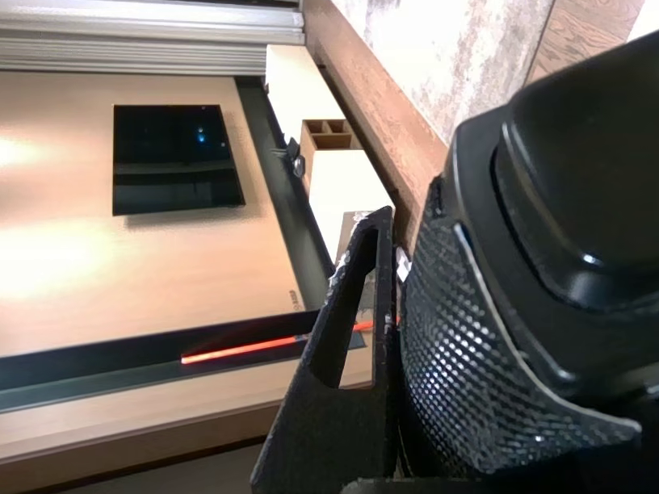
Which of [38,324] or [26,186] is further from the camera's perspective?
[26,186]

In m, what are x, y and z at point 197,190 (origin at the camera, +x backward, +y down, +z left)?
(-3.152, -0.331, 0.750)

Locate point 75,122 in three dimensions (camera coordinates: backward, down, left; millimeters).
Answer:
(-3503, -786, 1577)

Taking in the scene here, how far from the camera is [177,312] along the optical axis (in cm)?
258.5

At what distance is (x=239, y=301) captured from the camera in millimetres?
2681

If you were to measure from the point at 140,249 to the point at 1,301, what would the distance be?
24.62 inches

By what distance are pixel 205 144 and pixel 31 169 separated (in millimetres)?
956

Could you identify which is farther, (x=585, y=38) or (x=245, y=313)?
(x=245, y=313)

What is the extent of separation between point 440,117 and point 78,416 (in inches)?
76.61

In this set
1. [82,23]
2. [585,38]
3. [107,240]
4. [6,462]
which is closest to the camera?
[585,38]

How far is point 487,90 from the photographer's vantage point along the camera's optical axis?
1.980 metres

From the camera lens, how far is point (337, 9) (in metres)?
3.596

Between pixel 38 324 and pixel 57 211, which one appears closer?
pixel 38 324

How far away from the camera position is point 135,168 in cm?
320.0

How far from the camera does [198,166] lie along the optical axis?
3.305 metres

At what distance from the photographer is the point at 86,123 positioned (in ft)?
11.557

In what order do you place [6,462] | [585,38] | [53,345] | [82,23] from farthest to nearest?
[82,23], [53,345], [6,462], [585,38]

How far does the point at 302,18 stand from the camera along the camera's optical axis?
171.95 inches

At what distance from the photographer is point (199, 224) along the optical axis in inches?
118.99

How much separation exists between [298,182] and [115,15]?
178.9cm

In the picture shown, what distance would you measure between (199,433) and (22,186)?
1.739 metres

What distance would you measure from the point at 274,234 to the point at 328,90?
116.4cm

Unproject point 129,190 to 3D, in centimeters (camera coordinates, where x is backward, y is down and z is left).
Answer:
(-305.9, -31.2, 109.3)
